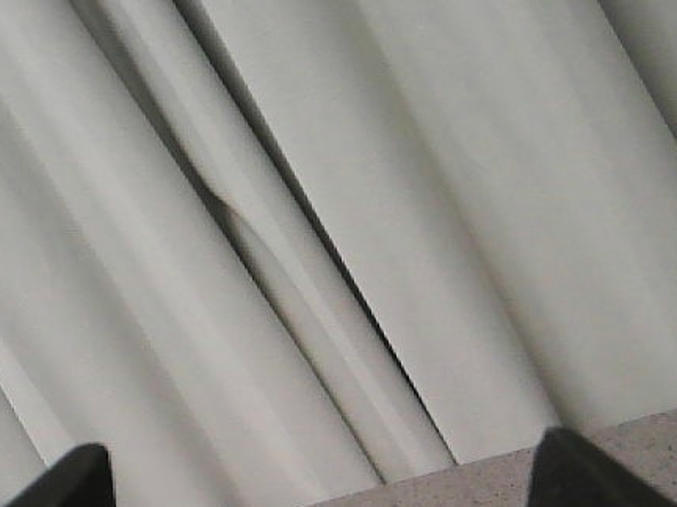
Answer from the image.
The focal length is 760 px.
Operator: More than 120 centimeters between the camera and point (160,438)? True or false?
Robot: False
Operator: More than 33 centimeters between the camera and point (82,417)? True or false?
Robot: True
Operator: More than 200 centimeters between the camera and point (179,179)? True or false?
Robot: False
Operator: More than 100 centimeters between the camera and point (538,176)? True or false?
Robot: False
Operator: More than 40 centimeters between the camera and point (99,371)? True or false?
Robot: True
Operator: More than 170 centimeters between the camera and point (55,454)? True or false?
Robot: False
